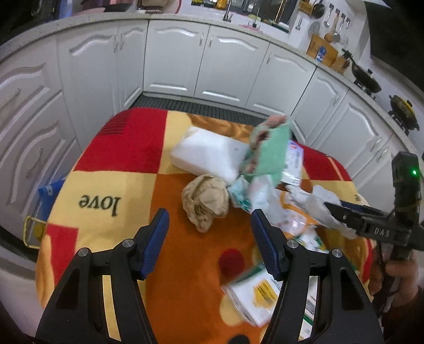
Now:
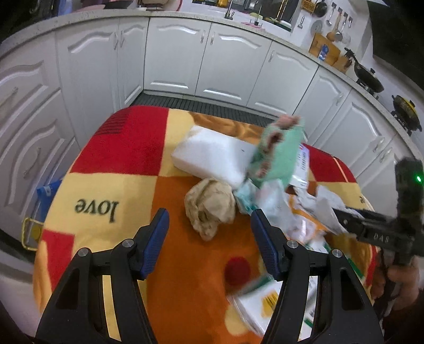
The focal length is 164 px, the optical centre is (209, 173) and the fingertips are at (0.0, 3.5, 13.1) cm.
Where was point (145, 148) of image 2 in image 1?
[144, 149]
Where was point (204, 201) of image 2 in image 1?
[200, 196]
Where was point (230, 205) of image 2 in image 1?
[224, 199]
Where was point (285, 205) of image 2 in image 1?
[275, 199]
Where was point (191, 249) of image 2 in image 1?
[188, 241]
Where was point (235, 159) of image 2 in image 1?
[230, 158]
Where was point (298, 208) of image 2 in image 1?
[289, 203]
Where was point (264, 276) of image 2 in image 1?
[256, 266]
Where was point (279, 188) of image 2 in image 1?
[269, 183]
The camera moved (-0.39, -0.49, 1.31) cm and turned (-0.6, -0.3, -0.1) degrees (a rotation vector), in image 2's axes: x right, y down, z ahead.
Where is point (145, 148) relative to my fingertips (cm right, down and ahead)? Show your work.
Match in image 1: (144, 149)
Lens distortion: small
Corrected for the turn = (144, 149) rotated by (0.6, 0.3, 0.1) degrees = (145, 147)
Parallax in y = 147 - 148 = -1 px, too small to triangulate
Depth: about 21.0 cm
Right of the camera: about -8.9 cm
Down from the camera: about -3.3 cm
Offset = (right, down, depth) - fingertips = (-8.9, -3.3, 21.0) - (0.0, 3.5, 13.1) = (-8.9, -6.8, 7.9) cm
Between the fingers? no
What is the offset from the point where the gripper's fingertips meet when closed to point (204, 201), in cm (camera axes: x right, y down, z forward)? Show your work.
Match in image 1: (200, 196)
Lens distortion: small
Corrected for the turn = (200, 196) rotated by (0.6, 0.3, 0.1) degrees = (201, 194)
Parallax in y = 194 - 201 = -7 px, too small to triangulate
Depth: about 14.1 cm
Right of the camera = (x - centre x) * depth / focal length = (204 - 209) * 14.1 / 164 = -0.4 cm
Down from the camera = (y - centre y) * depth / focal length = (201 - 173) * 14.1 / 164 = 2.4 cm
Offset = (right, down, depth) - fingertips = (-0.4, 2.4, 14.1) - (0.0, 3.5, 13.1) = (-0.4, -1.1, 1.0) cm
Between the fingers? maybe
